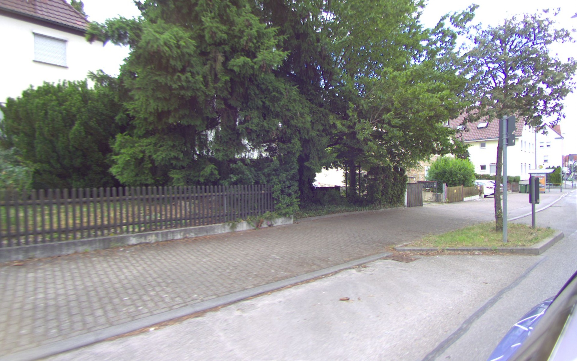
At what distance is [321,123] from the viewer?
923 cm

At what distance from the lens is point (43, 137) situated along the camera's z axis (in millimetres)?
7989

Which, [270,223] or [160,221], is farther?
[270,223]

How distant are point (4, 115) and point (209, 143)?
223 inches

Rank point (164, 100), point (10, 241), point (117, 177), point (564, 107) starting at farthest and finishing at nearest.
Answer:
point (564, 107) > point (117, 177) > point (164, 100) > point (10, 241)

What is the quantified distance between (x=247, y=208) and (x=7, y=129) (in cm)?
738

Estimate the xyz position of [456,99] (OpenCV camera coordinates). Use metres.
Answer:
(4.08, -1.77, 7.10)

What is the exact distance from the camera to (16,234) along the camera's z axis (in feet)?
16.3

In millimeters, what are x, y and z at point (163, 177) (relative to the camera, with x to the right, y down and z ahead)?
(-3441, 6, 8475)

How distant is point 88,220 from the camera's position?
221 inches

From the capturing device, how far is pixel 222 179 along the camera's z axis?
8.71m

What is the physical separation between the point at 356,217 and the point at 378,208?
2.55 m

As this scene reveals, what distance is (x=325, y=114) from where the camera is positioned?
926 cm

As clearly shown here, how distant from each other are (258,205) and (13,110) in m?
7.26

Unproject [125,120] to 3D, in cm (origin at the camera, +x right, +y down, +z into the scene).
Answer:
(-493, -169, 923)

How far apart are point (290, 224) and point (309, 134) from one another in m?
2.59

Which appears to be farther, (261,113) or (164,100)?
(261,113)

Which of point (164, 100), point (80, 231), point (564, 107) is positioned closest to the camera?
point (80, 231)

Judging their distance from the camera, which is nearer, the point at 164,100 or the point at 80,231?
the point at 80,231

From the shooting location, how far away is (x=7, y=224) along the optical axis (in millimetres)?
5700

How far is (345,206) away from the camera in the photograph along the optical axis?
11754mm

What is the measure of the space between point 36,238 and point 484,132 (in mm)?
48883

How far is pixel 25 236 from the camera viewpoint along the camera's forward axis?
5.38 metres
